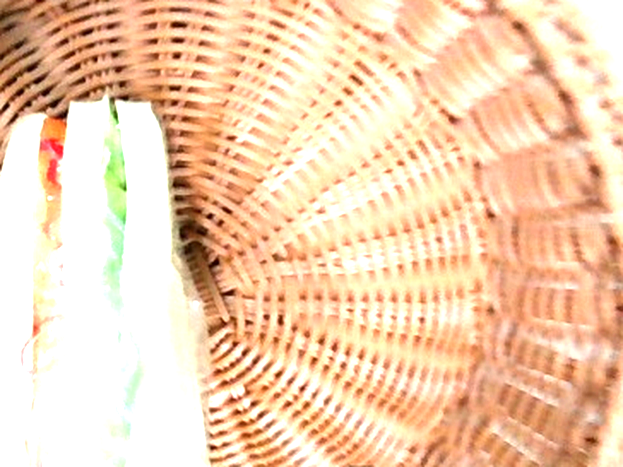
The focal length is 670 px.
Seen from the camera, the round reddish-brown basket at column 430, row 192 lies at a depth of 23 centimeters.
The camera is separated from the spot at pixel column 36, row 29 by 21 centimeters.
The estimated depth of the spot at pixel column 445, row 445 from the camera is 24 centimeters.
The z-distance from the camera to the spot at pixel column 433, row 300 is 24 centimeters.
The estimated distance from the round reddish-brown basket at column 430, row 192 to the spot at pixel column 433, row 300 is 4 centimeters.
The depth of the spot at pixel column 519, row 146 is 22 centimeters.
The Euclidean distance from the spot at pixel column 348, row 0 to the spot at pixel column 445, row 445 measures 16 centimeters.
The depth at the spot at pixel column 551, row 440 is 22 centimeters.
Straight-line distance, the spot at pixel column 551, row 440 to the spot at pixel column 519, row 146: 10 centimeters.
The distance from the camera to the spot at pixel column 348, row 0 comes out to 21 centimeters.
